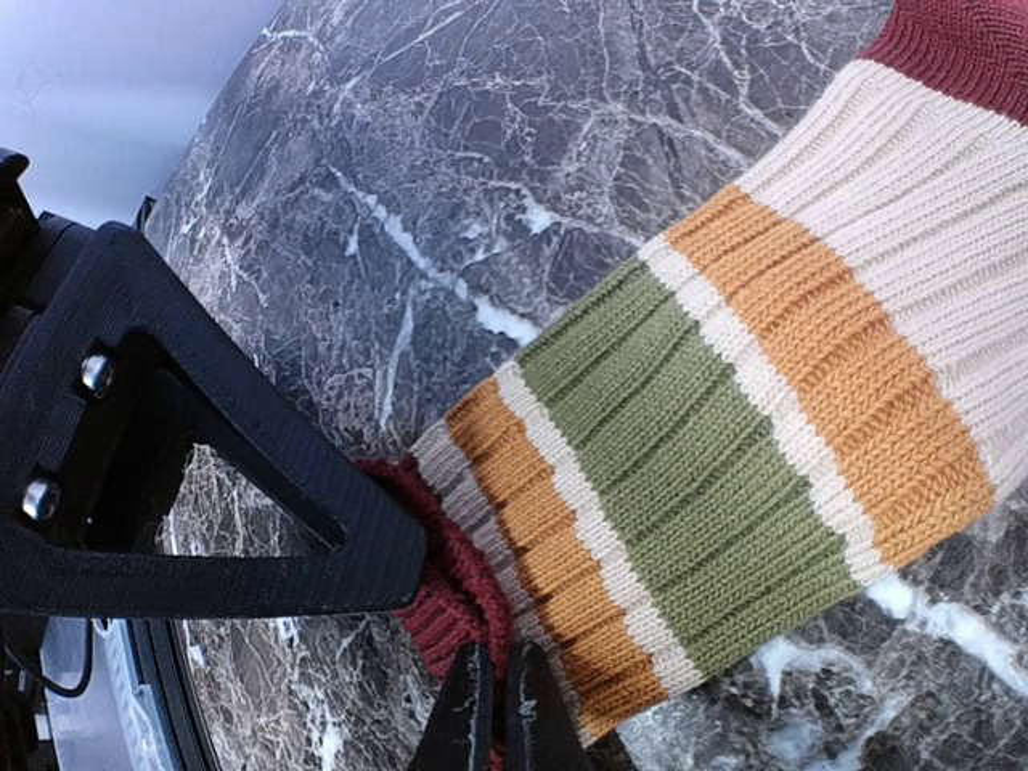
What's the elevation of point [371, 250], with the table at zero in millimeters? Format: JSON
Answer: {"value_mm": 0}
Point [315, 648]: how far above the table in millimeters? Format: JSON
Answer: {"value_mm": 0}
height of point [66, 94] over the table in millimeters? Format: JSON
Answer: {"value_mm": 115}
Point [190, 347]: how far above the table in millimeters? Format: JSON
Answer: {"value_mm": 61}
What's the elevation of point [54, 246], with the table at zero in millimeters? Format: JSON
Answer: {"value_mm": 87}
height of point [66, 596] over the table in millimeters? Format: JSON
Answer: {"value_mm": 77}
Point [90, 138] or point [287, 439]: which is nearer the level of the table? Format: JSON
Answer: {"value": "point [287, 439]"}
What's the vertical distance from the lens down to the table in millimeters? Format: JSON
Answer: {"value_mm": 91}
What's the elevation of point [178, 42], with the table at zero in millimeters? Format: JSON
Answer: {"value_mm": 48}
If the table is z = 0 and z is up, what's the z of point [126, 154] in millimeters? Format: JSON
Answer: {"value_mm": 36}
